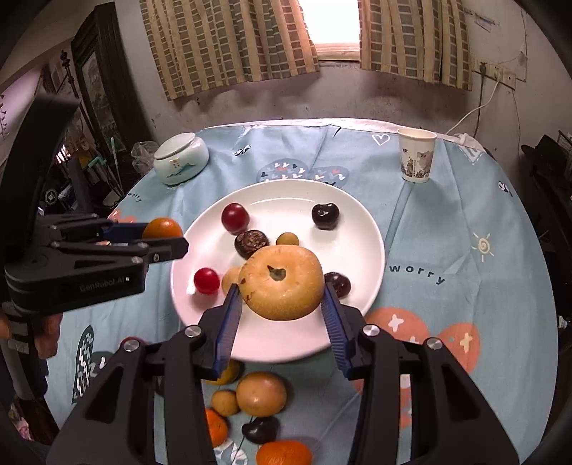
In this image, the spot at (138, 88) is behind the spot at (415, 272) by roughly 82.8 cm.
The spot at (235, 148) lies at roughly 50.4 cm from the camera.
The spot at (105, 226) has a depth from the camera of 14.1 cm.
The camera sees the spot at (352, 354) at a depth of 6.5 cm.
Of the spot at (384, 166) and the spot at (136, 125), the one nearer the lens is the spot at (384, 166).
